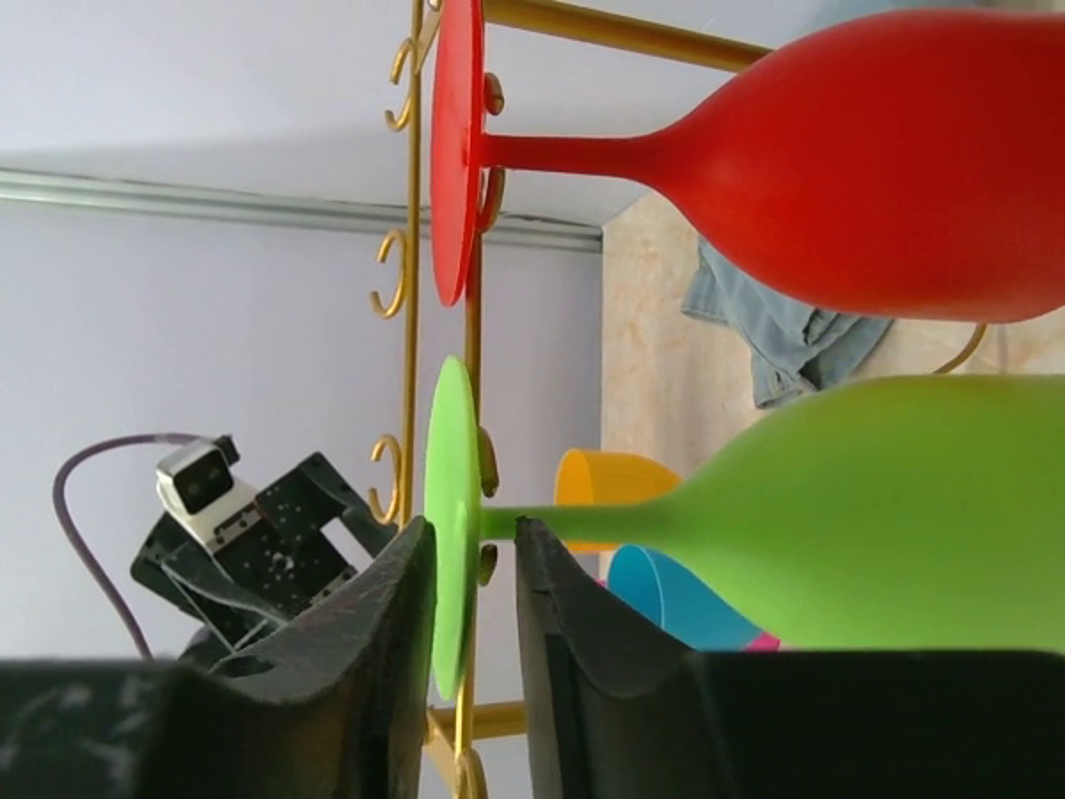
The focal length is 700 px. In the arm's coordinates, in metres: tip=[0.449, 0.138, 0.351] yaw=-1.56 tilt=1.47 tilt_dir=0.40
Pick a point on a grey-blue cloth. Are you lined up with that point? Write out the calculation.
Grey-blue cloth: at (806, 347)
Spot straight below the gripper: (593, 531)
Offset right in the picture ≈ -0.219 m, after correcting for the viewing angle (in raw pixels, the point is right of the landing spot)
Offset up in the picture ≈ 0.168 m
Picture right, in the arm's axes = (cos(yaw), sin(yaw)) = (cos(-1.56), sin(-1.56)) = (0.011, -1.000)
Picture up, in the arm's axes = (-sin(yaw), cos(yaw)) = (1.000, 0.011)
Move = offset right × picture right + offset up × picture up = -0.219 × (0.011, -1.000) + 0.168 × (1.000, 0.011) = (0.166, 0.221) m
New position = tip + move = (0.449, 0.138) + (0.166, 0.221) = (0.615, 0.359) m
Length of the move = √(0.166² + 0.221²) = 0.276 m
Lined up (within 0.02 m)? 0.276 ≥ 0.02, so no
